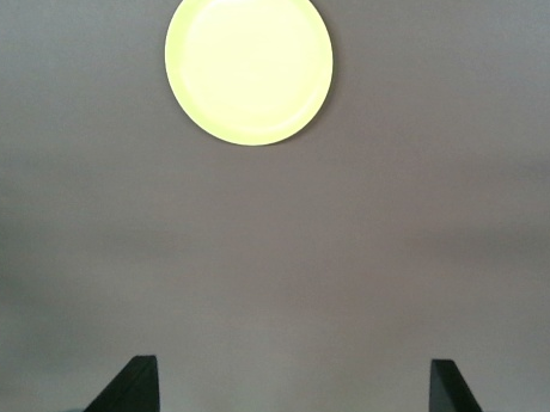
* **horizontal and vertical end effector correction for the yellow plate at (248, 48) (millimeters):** left 77 / up 191
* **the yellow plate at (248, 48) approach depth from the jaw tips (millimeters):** 380
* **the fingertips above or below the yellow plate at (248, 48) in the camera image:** below
